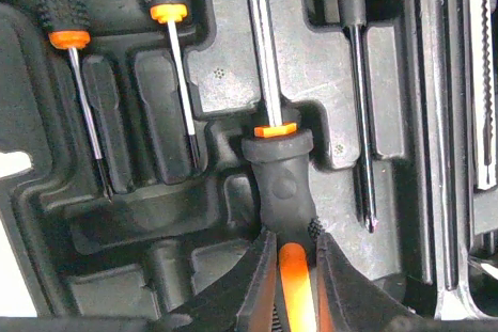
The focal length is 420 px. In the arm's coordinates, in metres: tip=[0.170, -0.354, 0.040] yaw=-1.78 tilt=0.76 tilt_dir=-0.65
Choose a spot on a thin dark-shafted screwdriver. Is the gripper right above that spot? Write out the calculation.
Thin dark-shafted screwdriver: at (358, 89)
Where the gripper would land: (294, 242)
Error right in the picture ≈ 0.027 m
Error up in the picture ≈ 0.054 m
Picture right, in the arm's axes = (cos(yaw), sin(yaw)) = (cos(-1.78), sin(-1.78)) = (-0.208, -0.978)
Picture up, in the arm's axes = (-sin(yaw), cos(yaw)) = (0.978, -0.208)
Move = error right × picture right + error up × picture up = 0.027 × (-0.208, -0.978) + 0.054 × (0.978, -0.208) = (0.047, -0.038) m
Goal = tip + move = (0.170, -0.354) + (0.047, -0.038) = (0.217, -0.392) m
Length of the move = √(0.047² + (-0.038)²) = 0.060 m
Lined up (within 0.02 m)? 0.060 ≥ 0.02, so no
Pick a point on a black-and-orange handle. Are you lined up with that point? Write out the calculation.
Black-and-orange handle: at (281, 179)
Where the gripper would land: (294, 242)
Error right in the picture ≈ -0.005 m
Error up in the picture ≈ 0.023 m
Picture right, in the arm's axes = (cos(yaw), sin(yaw)) = (cos(-1.78), sin(-1.78)) = (-0.208, -0.978)
Picture up, in the arm's axes = (-sin(yaw), cos(yaw)) = (0.978, -0.208)
Move = error right × picture right + error up × picture up = -0.005 × (-0.208, -0.978) + 0.023 × (0.978, -0.208) = (0.024, 0.000) m
Goal = tip + move = (0.170, -0.354) + (0.024, 0.000) = (0.194, -0.354) m
Length of the move = √(0.024² + 0.000²) = 0.024 m
Lined up (within 0.02 m)? 0.024 ≥ 0.02, so no
